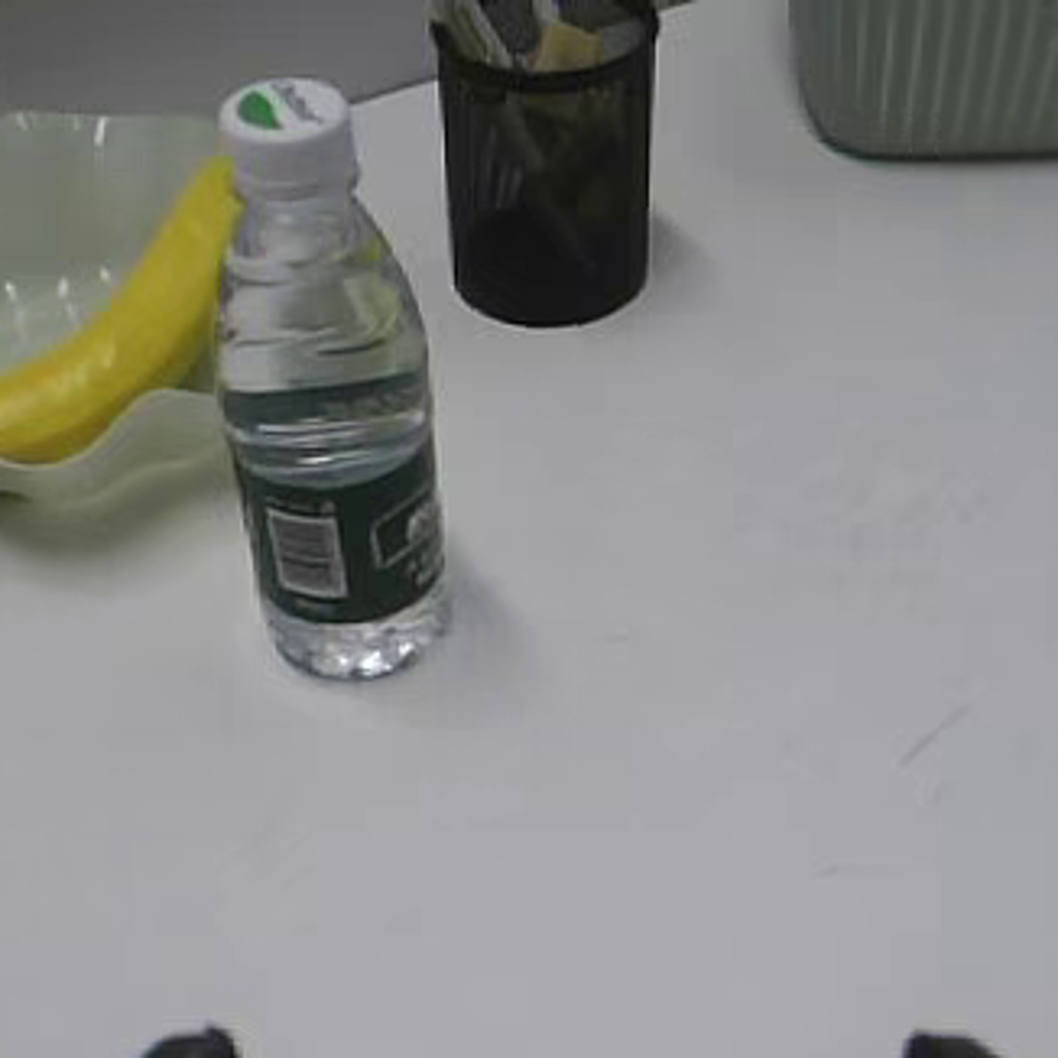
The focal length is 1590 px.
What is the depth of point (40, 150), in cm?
62.2
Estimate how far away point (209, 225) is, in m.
0.57
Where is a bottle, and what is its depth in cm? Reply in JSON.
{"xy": [319, 332], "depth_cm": 40.7}
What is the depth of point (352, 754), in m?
0.47
